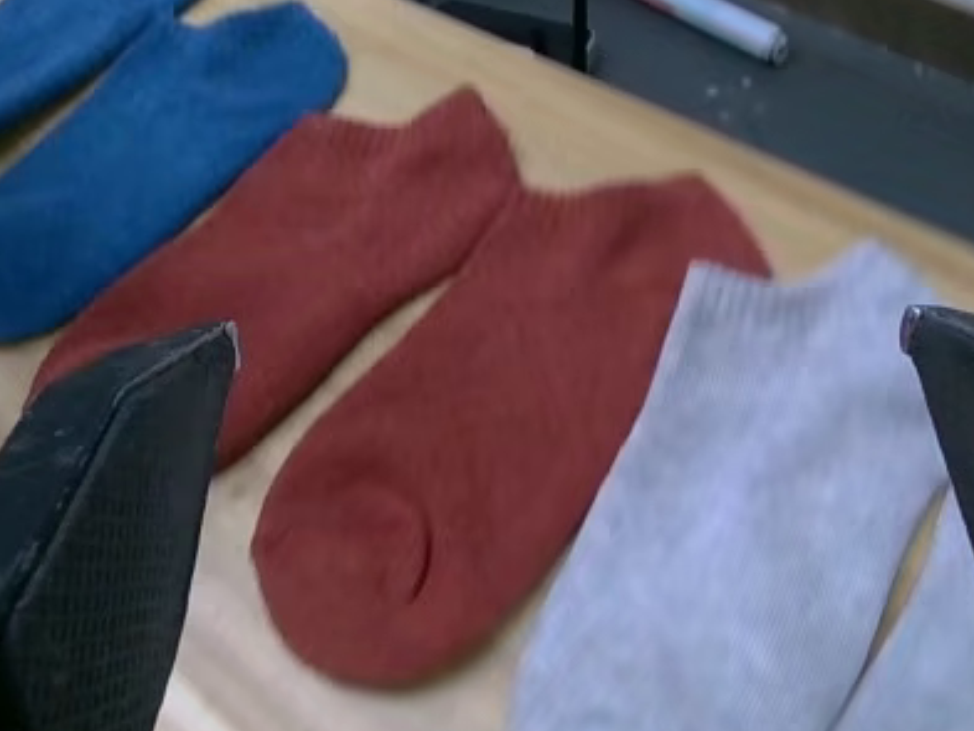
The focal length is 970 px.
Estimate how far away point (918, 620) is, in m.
0.228
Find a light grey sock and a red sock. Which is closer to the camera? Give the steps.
Light grey sock: at (692, 662), depth ≈ 23.0 cm
Red sock: at (437, 489), depth ≈ 26.4 cm
Depths: 23.0 < 26.4
Closer: light grey sock
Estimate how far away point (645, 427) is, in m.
0.268
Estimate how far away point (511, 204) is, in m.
0.326
